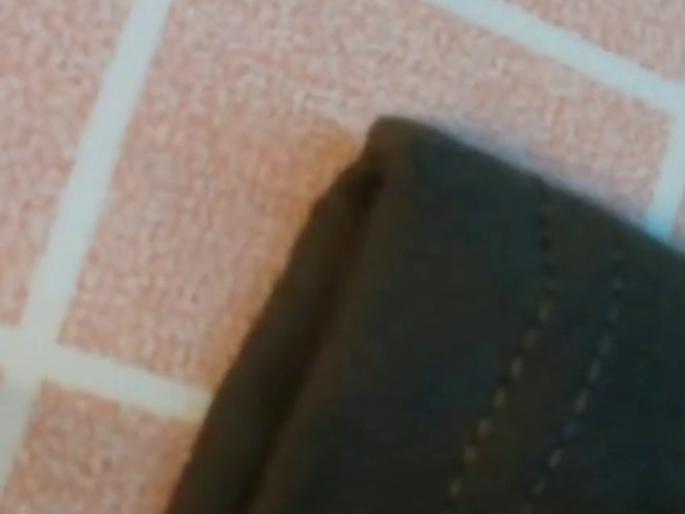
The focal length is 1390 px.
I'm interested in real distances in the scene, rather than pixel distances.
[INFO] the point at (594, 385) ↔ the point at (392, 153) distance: 0.025 metres.
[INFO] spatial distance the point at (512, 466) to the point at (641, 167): 0.030 metres.
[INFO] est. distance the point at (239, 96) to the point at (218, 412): 0.024 metres.
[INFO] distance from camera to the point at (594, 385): 0.112 metres.
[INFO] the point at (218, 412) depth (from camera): 0.105 metres.
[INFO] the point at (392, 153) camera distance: 0.111 metres.
